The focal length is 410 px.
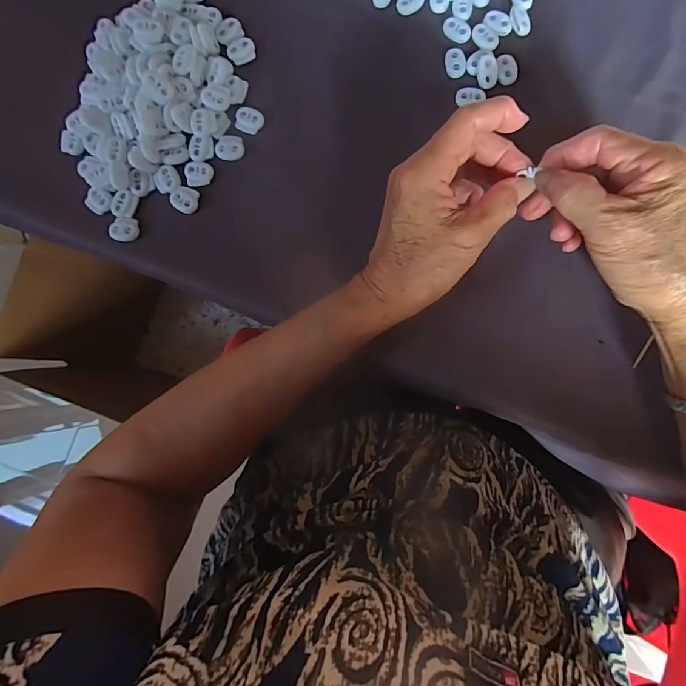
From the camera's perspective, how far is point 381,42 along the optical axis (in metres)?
0.308

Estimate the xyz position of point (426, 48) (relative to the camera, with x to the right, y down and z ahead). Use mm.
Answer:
(66, -231, 300)

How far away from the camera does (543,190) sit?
9.18 inches

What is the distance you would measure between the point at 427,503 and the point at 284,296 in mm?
193

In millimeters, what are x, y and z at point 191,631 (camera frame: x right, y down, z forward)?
(-69, 133, 214)

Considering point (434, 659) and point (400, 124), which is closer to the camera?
point (434, 659)

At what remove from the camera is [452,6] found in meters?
0.295

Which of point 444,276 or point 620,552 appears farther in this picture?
point 620,552

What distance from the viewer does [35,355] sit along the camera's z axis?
2.234 feet

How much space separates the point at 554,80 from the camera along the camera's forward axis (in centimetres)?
28.3

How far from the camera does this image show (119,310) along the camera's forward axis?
0.791 meters

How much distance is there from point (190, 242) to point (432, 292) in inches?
8.19

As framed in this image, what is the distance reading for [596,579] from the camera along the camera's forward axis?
31.0cm

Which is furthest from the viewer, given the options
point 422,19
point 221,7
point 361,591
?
point 221,7

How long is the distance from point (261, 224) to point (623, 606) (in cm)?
83.3

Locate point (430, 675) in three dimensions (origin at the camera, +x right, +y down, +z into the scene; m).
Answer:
(0.039, 0.140, 0.184)

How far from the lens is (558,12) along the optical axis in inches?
11.14

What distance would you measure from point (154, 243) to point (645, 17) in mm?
420

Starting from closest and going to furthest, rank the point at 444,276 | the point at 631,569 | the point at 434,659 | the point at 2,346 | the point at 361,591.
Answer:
the point at 434,659, the point at 361,591, the point at 444,276, the point at 2,346, the point at 631,569

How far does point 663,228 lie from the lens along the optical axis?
0.196 metres

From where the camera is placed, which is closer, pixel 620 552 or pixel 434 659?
pixel 434 659

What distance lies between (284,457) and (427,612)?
0.175 metres

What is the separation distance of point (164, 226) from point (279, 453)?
0.205 m
